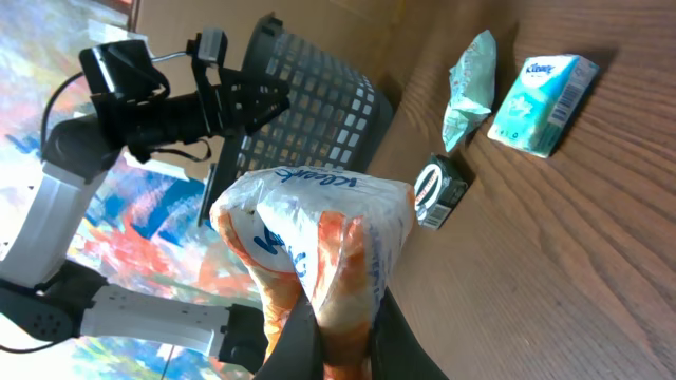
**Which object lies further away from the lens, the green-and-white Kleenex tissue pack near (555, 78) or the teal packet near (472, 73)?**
Farther: the teal packet

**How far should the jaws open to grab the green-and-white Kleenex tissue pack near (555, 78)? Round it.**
5 centimeters wide.

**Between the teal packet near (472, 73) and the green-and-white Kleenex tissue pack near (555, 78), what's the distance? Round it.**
About 11 centimeters, straight-line.

